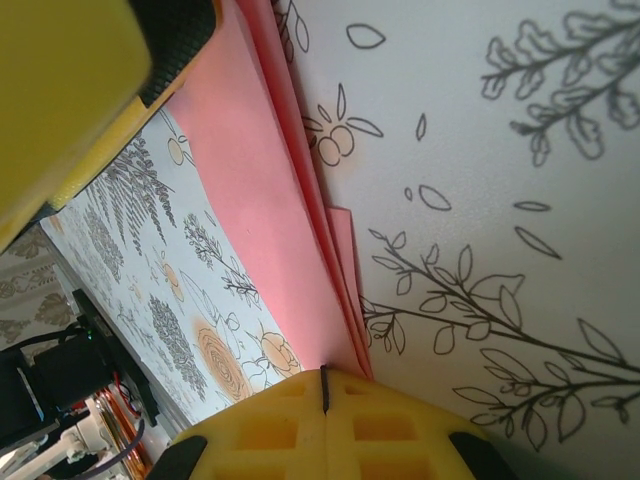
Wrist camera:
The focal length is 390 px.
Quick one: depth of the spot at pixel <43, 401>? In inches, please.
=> 14.3 inches
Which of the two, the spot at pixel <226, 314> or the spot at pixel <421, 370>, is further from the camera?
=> the spot at pixel <226, 314>
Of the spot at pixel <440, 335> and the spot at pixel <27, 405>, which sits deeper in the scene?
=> the spot at pixel <27, 405>
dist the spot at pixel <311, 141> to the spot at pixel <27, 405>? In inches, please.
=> 16.8 inches
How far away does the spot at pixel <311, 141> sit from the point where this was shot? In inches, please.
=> 2.7 inches
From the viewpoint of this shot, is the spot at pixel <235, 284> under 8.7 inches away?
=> yep
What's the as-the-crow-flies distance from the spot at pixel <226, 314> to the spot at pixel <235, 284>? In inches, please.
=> 0.8 inches
